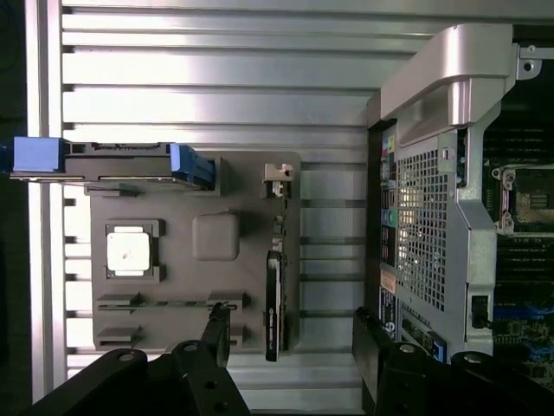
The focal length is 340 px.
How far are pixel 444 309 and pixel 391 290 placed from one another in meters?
0.098

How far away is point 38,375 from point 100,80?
0.322 metres

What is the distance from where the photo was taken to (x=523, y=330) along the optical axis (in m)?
0.355

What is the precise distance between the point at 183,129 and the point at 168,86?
48mm

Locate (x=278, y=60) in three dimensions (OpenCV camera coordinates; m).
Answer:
(0.002, -0.160, 0.358)

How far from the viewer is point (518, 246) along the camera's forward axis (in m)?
0.350

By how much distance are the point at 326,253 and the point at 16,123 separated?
4.353ft

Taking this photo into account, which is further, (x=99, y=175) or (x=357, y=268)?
(x=357, y=268)

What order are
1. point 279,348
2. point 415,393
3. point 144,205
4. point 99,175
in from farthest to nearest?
1. point 144,205
2. point 279,348
3. point 99,175
4. point 415,393

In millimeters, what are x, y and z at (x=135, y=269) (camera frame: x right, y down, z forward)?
(-141, 57, 340)

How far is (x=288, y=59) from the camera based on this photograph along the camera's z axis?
1.176 ft

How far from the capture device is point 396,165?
31.0cm

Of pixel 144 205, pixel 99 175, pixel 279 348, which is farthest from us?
pixel 144 205

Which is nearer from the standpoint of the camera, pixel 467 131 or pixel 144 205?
pixel 467 131

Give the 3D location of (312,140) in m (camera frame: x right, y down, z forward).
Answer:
(0.039, -0.075, 0.362)

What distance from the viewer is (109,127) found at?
358 mm

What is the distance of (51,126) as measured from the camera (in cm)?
35.4

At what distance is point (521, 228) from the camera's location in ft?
1.145

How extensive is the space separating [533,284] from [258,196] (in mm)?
301

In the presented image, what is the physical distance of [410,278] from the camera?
10.97 inches

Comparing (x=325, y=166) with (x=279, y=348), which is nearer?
(x=279, y=348)

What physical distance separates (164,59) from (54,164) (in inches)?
8.11

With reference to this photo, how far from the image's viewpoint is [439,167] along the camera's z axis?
22.0cm
